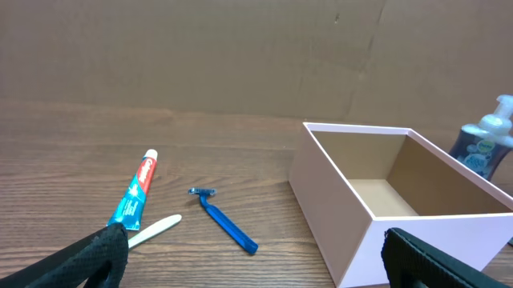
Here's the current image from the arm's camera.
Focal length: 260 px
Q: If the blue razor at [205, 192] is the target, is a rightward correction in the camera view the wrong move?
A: yes
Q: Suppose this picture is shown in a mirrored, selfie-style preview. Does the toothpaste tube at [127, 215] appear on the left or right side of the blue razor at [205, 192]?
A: right
